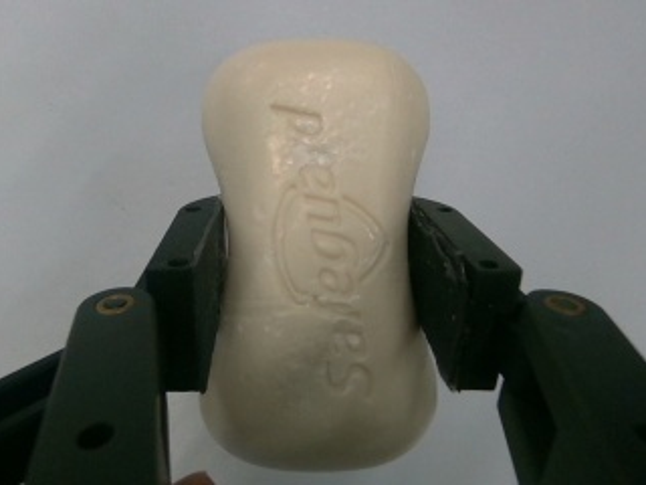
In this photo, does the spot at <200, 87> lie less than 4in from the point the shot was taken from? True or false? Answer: False
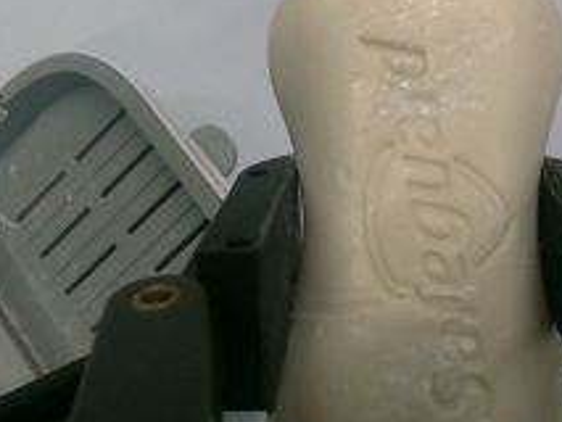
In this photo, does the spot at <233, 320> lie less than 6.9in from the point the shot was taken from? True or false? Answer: True
